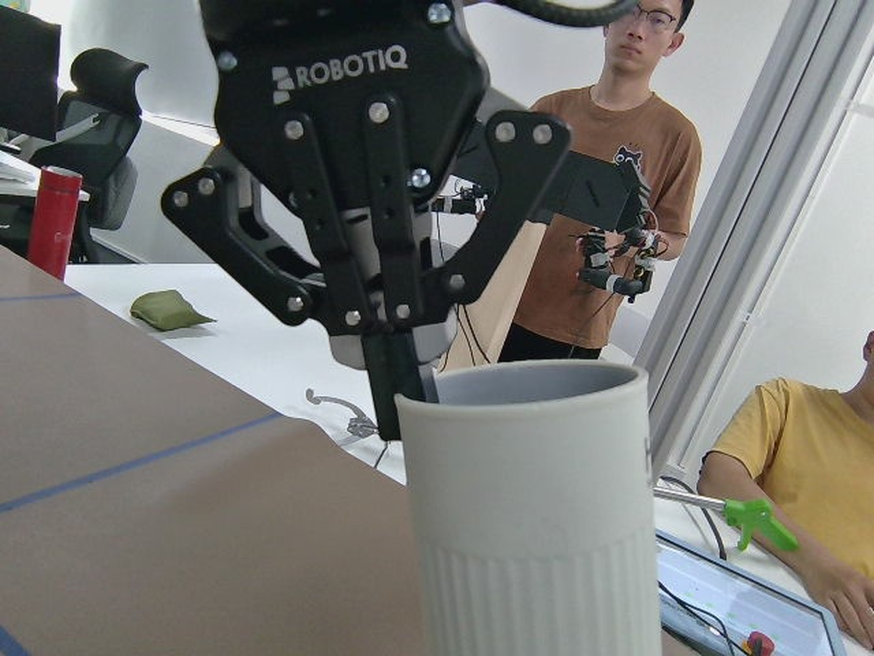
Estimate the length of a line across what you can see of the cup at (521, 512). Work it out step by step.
Physical size ≈ 7.1 cm
Endpoints: (412, 518), (652, 505)
Apparent size = √((652 - 412)² + (518 - 505)²) = 240 px
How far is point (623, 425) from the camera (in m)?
0.176
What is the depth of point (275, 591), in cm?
50.9
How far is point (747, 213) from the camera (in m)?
0.521
